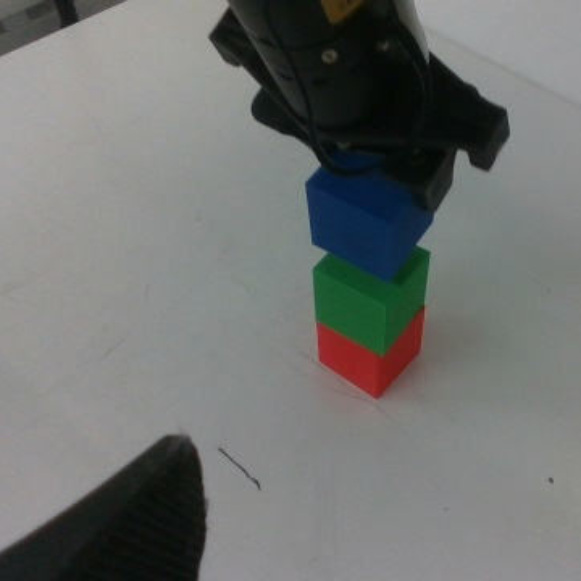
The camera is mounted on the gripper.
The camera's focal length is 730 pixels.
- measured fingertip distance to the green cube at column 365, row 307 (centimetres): 29.8
